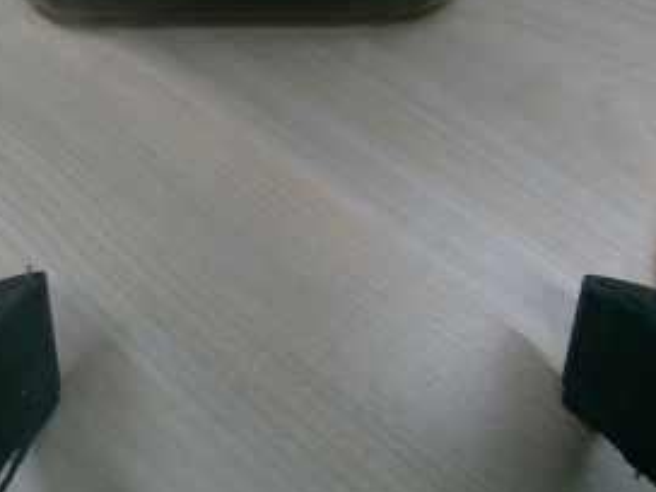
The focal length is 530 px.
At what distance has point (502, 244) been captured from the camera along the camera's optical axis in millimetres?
116

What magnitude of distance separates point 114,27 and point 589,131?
123 millimetres

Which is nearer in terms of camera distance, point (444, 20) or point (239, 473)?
point (239, 473)

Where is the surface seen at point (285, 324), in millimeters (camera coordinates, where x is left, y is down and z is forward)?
(8, 15, 102)

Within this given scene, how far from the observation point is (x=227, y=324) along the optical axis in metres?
0.101

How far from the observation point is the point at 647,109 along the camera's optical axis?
0.138m

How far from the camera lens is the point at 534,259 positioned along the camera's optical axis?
11.5cm

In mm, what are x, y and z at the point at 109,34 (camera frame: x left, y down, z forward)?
(58, -56, 134)

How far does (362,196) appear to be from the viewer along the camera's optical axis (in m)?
0.118

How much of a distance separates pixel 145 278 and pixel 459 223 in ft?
0.222

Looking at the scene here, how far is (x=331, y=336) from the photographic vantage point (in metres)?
0.102

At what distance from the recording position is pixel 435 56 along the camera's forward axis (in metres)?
0.140

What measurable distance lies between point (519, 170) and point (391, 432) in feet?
0.221

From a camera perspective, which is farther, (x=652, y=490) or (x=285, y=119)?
(x=285, y=119)

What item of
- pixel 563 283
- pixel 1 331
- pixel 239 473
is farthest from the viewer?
pixel 563 283

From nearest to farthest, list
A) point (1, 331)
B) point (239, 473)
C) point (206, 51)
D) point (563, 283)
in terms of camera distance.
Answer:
1. point (1, 331)
2. point (239, 473)
3. point (563, 283)
4. point (206, 51)

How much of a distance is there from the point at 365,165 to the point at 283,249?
0.095ft

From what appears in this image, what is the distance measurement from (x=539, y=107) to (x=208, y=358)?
10.0 cm

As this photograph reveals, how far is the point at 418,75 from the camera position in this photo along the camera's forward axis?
0.137 meters

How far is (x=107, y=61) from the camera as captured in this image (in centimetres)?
12.9

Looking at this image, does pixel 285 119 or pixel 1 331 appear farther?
pixel 285 119

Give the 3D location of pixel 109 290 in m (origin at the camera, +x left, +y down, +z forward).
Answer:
(0.044, 0.009, 0.101)
